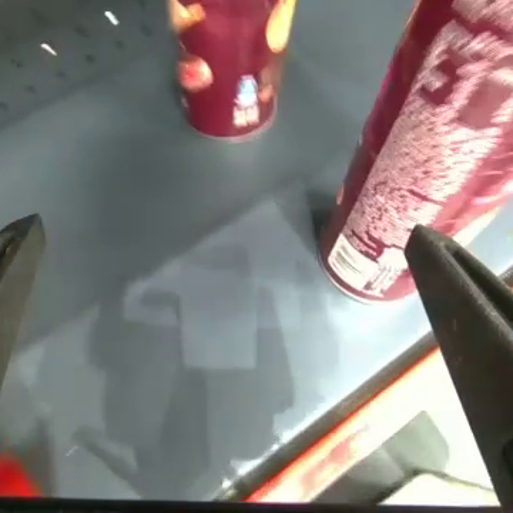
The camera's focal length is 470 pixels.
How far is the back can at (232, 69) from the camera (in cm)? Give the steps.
True span ≈ 6.5 cm
Endpoints: (178, 69), (281, 69)
Span in the image = 281 - 178 = 103 px
Depth = focal length · true span / span in the image = 470 · 6.5 / 103 = 29.7 cm
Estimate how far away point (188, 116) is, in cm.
32.8
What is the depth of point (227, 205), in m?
0.306
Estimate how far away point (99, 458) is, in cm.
24.4
